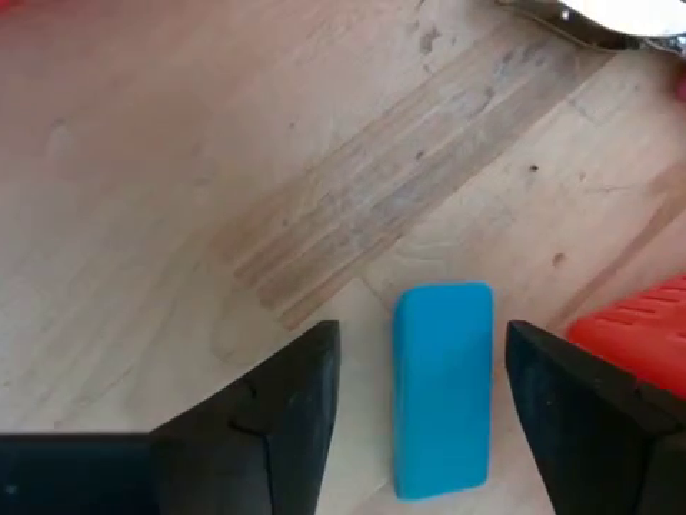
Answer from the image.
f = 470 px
[request] What translation of the gripper, in its own frame, lands the fingertips on the blue eraser at (442, 316)? (Unit: centimeters) Answer in JSON. Count right and down and forward as positive.
[reply] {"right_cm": 0.3, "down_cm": -0.9, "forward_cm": -0.6}
